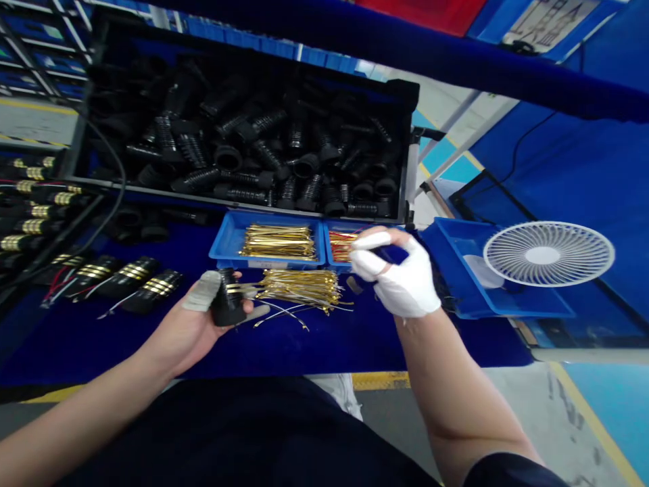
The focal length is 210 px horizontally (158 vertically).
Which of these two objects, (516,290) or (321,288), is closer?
(321,288)

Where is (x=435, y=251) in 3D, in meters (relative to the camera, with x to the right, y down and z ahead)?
(0.271, 0.026, 0.545)

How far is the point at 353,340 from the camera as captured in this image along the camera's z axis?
0.378 m

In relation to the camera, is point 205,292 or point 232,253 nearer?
point 205,292

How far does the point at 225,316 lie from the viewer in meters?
0.251

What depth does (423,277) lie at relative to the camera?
235 millimetres

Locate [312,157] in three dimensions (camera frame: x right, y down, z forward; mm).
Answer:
(-23, -211, 384)

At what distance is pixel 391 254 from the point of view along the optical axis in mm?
229

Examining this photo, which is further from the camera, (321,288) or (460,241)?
(460,241)

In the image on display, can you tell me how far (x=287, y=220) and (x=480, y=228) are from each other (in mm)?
544

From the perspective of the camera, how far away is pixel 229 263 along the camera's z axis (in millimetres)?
381

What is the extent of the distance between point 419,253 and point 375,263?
0.169 feet

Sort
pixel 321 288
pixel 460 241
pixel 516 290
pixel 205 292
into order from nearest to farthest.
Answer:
pixel 205 292 → pixel 321 288 → pixel 516 290 → pixel 460 241

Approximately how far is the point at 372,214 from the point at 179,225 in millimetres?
401

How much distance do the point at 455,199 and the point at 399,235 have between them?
67.5 centimetres

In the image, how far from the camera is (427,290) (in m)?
0.237

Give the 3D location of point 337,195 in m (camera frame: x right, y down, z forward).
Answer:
(0.024, -0.126, 0.418)

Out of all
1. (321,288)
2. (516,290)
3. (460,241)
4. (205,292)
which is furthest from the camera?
(460,241)

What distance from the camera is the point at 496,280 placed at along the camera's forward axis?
1.693 feet

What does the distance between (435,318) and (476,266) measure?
1.233ft

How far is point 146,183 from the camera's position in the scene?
1.125 ft

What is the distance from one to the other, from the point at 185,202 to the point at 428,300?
46.0 cm

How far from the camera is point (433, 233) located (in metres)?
0.552
